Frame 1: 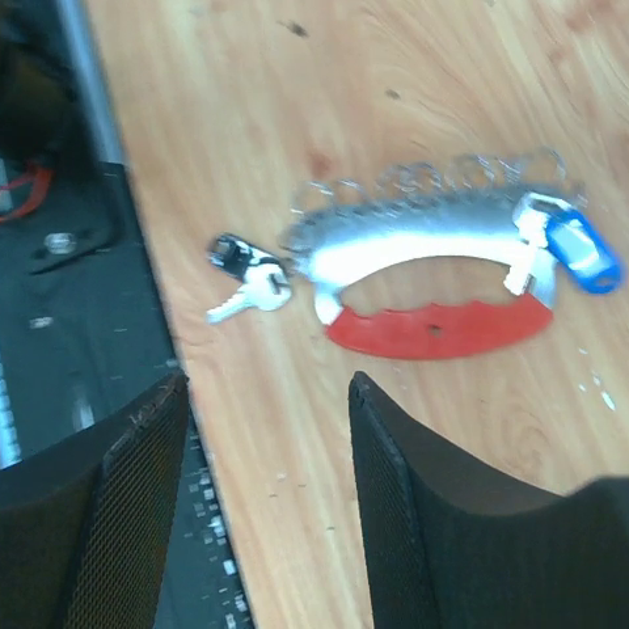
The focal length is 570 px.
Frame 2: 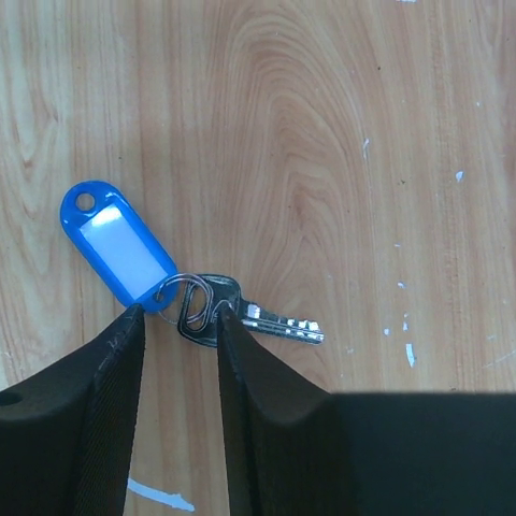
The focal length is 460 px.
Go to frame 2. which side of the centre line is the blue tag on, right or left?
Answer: left
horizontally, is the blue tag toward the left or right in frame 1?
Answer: right
